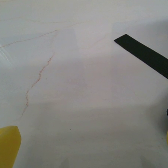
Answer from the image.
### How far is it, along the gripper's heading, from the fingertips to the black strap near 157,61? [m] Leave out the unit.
0.117

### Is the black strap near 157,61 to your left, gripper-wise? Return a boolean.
false

